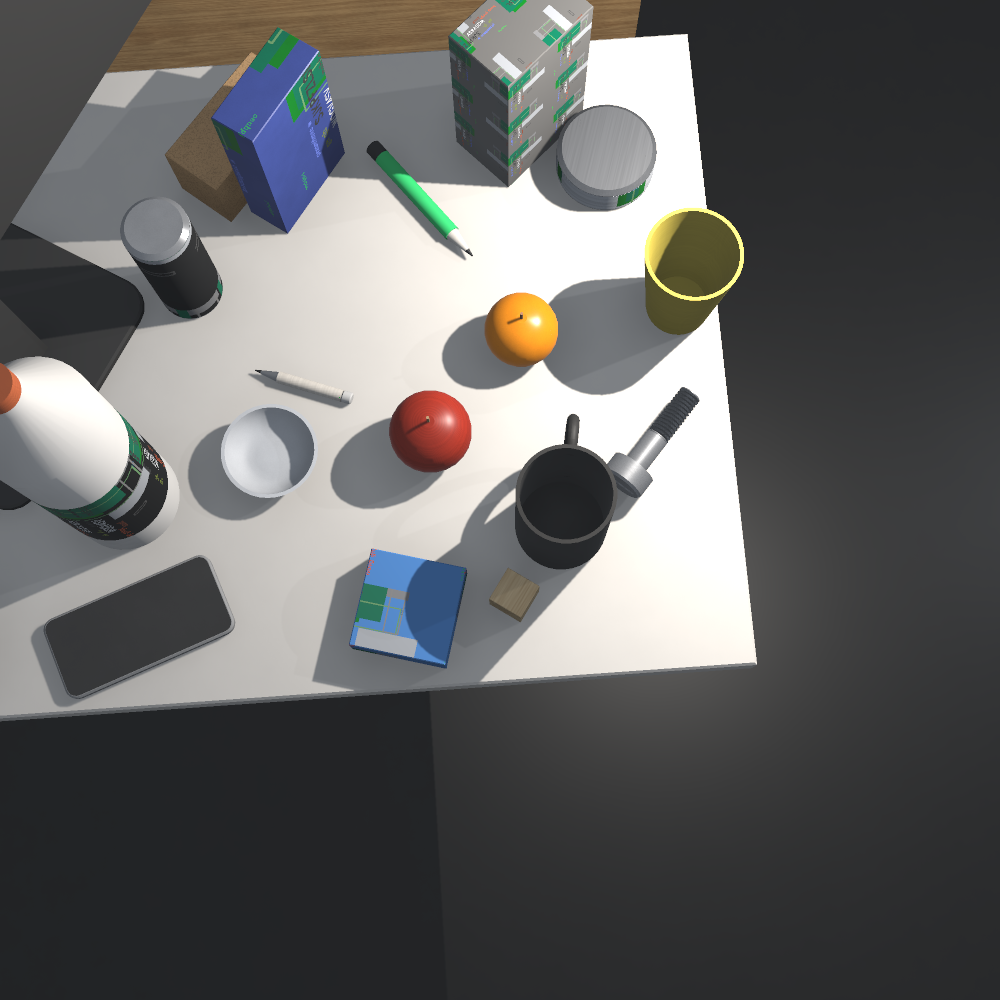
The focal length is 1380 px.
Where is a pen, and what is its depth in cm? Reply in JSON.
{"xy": [309, 386], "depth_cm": 115.1}
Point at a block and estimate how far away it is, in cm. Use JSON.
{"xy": [514, 594], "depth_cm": 109.2}
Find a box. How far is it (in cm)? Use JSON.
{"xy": [280, 130], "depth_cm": 106.1}
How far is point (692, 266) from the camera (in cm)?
115.5
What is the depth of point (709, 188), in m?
2.134
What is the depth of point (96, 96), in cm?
122.2
